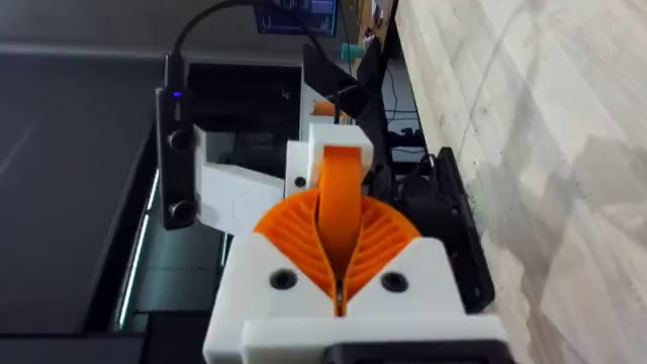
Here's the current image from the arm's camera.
Question: What's the depth of the spot at [166, 239] in this frame, in cm? A rough figure will do. Spell it out.
Answer: three hundred thirty-nine centimetres

Question: checking depth order, the spot at [554, 166] or the spot at [33, 198] nearer the camera?
Answer: the spot at [554, 166]

Question: Tell me the distance from the camera to the spot at [514, 250]. (in cm) A rough figure will do. Spell it out.
Answer: thirty-three centimetres

Question: Camera-to-spot at [505, 123] range, in cm? A rough figure will do. Spell it out.
Answer: thirty-four centimetres

Question: So how far away from us is the spot at [137, 125] in this picture, in cm? A rough figure will do. Spell it out.
Answer: two hundred eighty-two centimetres

